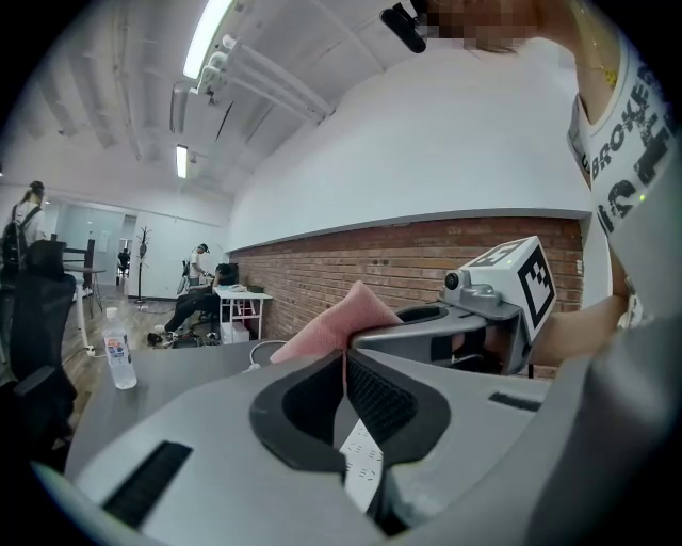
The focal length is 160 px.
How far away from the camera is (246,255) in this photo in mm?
2864

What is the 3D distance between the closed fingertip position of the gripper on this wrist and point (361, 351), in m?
0.010

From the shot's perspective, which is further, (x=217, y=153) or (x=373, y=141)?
(x=217, y=153)

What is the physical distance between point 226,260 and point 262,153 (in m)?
2.972

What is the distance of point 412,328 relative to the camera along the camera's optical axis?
10.2 centimetres

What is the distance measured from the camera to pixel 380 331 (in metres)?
0.108

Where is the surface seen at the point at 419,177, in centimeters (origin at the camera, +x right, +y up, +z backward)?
(41.5, 50.0, -74.8)

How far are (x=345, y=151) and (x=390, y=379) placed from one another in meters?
1.479

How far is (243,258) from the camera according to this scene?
3.001 metres

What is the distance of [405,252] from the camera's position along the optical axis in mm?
919

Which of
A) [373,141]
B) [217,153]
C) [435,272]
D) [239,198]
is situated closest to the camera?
[435,272]

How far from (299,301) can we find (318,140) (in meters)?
1.711

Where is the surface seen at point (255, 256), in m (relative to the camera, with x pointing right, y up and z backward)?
(-1.467, 0.239, -2.533)

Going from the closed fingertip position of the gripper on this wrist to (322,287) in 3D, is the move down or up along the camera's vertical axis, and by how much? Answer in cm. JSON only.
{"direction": "down", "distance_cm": 9.0}

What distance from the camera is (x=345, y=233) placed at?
124.1 centimetres

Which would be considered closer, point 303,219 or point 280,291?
point 303,219

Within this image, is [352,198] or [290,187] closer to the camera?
[352,198]

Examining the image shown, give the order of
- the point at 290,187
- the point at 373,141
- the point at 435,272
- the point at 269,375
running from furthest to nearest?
the point at 290,187
the point at 373,141
the point at 435,272
the point at 269,375

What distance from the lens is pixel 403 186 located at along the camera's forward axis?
807 mm

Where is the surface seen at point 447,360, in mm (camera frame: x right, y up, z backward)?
(69, -60, -87)

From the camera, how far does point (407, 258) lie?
90.9 cm

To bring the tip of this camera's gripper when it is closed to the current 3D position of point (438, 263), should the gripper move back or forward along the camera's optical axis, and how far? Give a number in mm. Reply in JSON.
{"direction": "forward", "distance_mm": 679}

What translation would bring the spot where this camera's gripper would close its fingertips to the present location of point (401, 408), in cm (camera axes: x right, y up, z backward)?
(1.7, -0.6, 5.6)

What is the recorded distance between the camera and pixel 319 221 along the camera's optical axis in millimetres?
1254

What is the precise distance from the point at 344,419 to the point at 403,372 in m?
0.383

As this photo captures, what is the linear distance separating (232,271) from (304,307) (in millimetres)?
1896

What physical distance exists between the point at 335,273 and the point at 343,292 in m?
0.175
